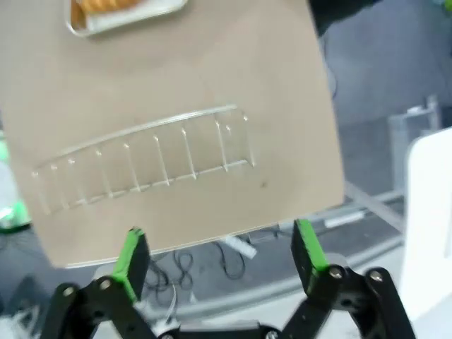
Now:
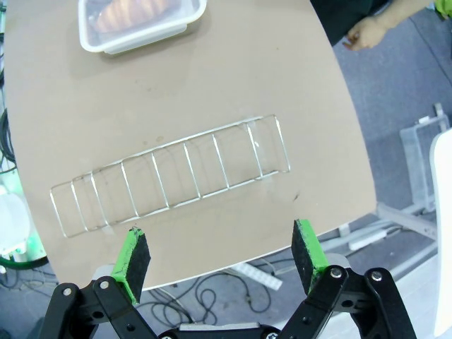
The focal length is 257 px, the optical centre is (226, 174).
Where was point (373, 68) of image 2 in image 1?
[369, 52]
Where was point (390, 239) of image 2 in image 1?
[367, 221]
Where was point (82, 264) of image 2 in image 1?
[63, 235]
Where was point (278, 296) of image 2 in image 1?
[252, 263]
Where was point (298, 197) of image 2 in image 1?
[264, 186]
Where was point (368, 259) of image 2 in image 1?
[342, 238]
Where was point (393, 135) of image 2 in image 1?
[380, 120]
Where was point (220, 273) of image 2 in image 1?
hidden
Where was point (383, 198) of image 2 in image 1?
[363, 180]
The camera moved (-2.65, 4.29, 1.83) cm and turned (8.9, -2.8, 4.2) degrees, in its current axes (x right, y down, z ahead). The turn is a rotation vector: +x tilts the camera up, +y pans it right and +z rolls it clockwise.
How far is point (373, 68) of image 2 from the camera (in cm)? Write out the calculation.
Match in image 1: (369, 52)
Lens distortion: too large to triangulate
Depth by eye ≈ 124.8 cm
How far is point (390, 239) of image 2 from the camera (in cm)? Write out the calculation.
Match in image 1: (367, 221)
Lens distortion: too large to triangulate
Depth by eye ≈ 133.9 cm
